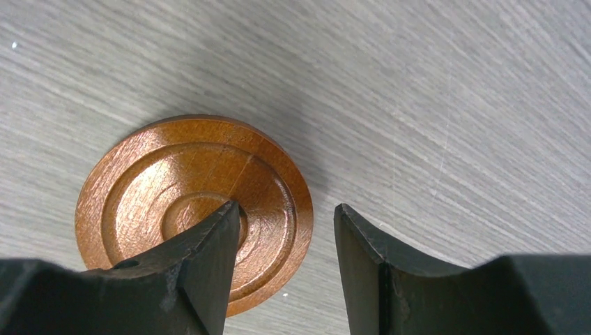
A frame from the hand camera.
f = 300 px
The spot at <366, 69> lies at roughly 146mm from the camera.
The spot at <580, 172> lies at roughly 204mm from the camera.
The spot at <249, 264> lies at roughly 153mm from the camera.
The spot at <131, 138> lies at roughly 127mm from the camera.
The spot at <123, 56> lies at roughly 122mm from the camera.
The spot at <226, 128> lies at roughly 133mm from the camera.
